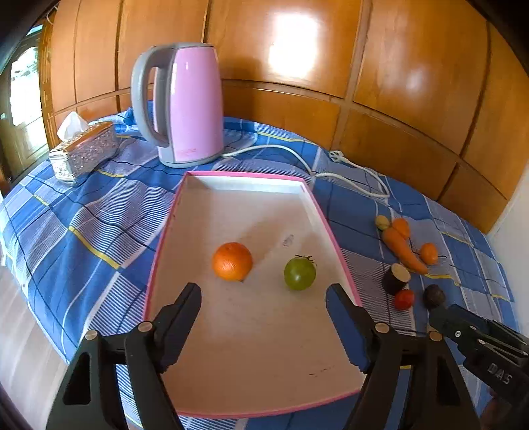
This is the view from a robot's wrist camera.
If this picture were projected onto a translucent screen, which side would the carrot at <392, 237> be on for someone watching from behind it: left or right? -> left
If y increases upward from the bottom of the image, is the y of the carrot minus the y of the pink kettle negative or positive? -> negative
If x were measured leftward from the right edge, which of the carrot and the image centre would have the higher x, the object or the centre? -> the centre
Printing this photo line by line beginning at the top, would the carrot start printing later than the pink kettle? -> yes
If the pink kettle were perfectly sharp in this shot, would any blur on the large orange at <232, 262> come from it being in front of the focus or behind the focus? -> in front of the focus
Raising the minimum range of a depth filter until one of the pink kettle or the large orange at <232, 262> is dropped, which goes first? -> the large orange
